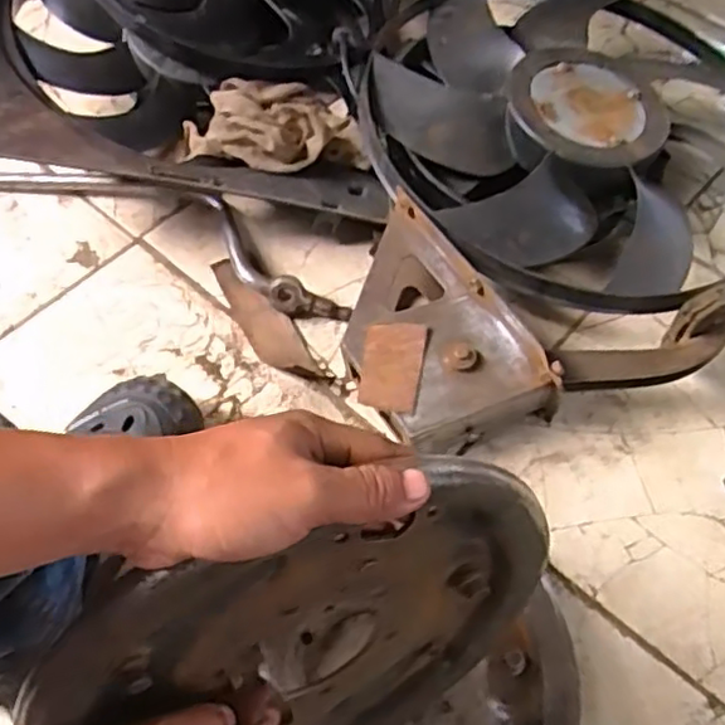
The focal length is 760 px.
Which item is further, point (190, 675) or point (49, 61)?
point (49, 61)

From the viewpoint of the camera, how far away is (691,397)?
2.367 feet

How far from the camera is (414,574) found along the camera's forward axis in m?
0.419

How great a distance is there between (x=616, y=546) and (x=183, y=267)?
0.488m

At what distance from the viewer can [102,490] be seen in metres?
0.273

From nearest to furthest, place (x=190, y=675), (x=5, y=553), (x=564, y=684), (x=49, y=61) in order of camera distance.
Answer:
(x=5, y=553), (x=190, y=675), (x=564, y=684), (x=49, y=61)

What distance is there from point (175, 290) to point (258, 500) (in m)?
0.513

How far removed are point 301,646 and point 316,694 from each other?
105 mm

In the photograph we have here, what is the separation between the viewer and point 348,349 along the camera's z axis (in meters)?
0.687

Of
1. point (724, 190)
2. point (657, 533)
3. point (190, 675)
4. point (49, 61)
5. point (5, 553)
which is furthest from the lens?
point (724, 190)

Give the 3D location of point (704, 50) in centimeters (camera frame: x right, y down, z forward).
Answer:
(39.5, -35.9, 89.7)

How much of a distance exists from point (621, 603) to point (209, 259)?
49.7cm

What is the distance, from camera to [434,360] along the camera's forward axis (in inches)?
26.01

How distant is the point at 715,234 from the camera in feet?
2.686

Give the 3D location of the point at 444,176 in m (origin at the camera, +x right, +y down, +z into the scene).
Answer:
(0.083, -0.186, 0.774)

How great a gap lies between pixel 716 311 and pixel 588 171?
0.206m

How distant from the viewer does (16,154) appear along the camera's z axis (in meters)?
0.678

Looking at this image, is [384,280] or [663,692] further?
[384,280]

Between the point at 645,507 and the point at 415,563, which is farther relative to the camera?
the point at 645,507

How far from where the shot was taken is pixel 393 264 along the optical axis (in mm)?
711

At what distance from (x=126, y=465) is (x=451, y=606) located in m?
0.259

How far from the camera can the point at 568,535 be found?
65.0 cm

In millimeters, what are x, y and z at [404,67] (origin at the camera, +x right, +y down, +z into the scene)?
(43, -301, 791)
